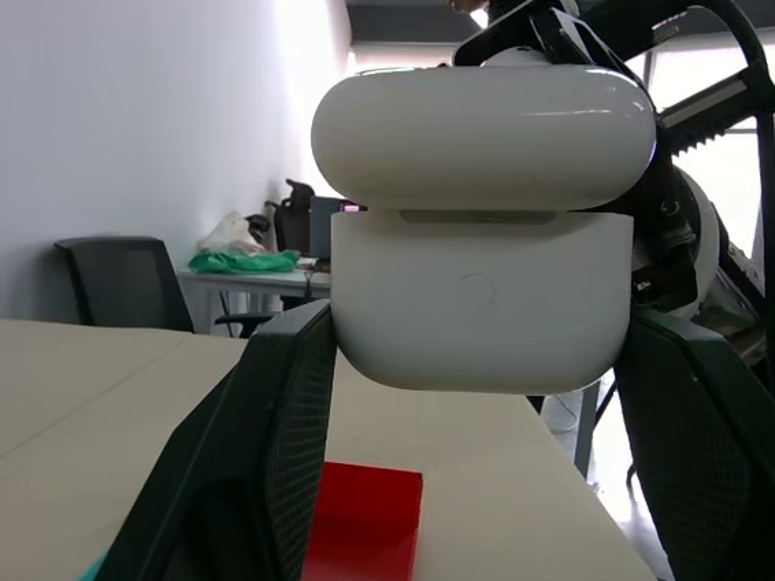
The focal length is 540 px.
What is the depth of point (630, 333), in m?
0.091
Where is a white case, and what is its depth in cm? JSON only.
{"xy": [479, 228], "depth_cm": 8.8}
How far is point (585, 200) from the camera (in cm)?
8.1
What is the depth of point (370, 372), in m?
0.092
